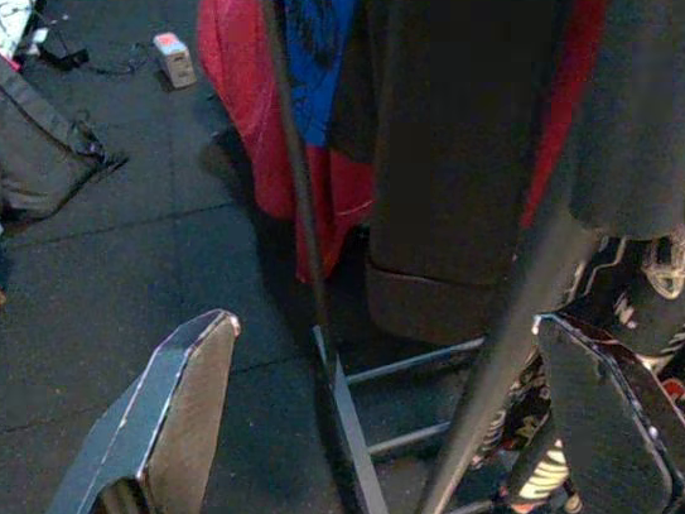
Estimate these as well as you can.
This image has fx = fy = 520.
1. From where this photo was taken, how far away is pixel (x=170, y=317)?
Close to 97.8 cm.
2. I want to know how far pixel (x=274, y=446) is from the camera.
Its depth is about 81.8 cm.
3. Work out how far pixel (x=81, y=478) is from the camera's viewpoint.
It's 6.7 cm away.
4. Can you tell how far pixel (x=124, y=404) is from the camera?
7.7 cm or so.
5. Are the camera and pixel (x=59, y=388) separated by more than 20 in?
Yes
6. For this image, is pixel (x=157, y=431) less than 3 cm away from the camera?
No
